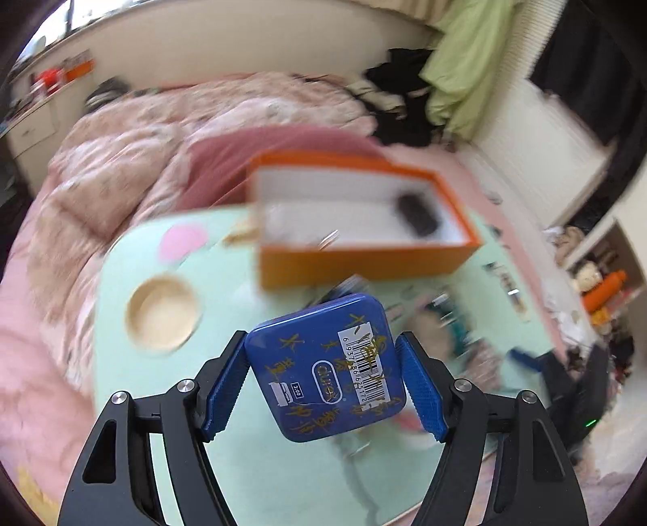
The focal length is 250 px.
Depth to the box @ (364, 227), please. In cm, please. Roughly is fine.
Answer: 30 cm
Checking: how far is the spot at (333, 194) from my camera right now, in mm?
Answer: 301 mm
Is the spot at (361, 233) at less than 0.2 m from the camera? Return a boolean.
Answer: false
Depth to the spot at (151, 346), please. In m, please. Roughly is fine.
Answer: 0.17 m
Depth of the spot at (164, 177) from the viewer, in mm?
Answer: 431 mm
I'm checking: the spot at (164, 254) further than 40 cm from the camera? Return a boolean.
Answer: false
